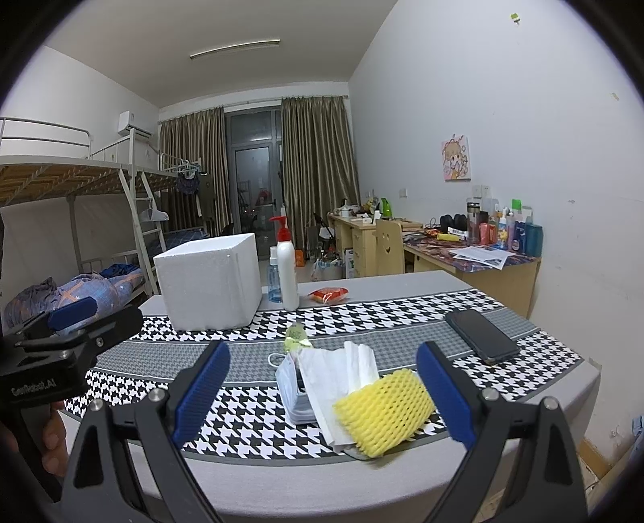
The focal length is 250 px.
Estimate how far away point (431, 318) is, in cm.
44.3
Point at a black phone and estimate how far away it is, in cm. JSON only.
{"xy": [481, 330], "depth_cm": 35.4}
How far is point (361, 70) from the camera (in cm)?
266.9
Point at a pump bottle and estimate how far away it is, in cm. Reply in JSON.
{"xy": [287, 270], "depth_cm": 49.7}
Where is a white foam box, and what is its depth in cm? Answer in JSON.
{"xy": [209, 280], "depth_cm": 41.4}
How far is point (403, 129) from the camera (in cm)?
202.4
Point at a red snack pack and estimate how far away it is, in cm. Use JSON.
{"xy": [328, 295], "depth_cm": 54.5}
